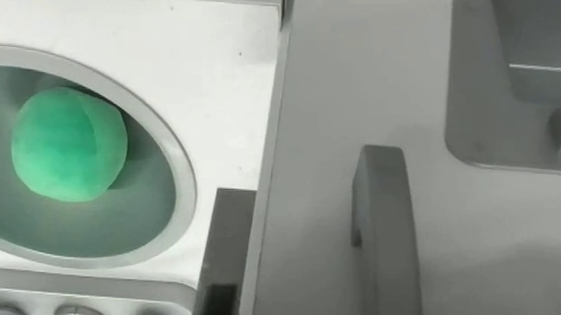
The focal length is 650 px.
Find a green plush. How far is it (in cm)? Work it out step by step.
Position in the image: (71, 135)
Endpoints: (14, 128), (123, 163)
Size in the image = √((123 − 14)² + (163 − 128)²) = 114 px
Physical size ≈ 6.0 cm
Depth = focal length × physical size / size in the image = 650 × 6.0 / 114 = 34.2 cm
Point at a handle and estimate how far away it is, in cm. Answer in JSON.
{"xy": [383, 237], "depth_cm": 16.4}
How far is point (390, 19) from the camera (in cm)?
26.9
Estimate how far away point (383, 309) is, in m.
0.151
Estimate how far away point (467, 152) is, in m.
0.214
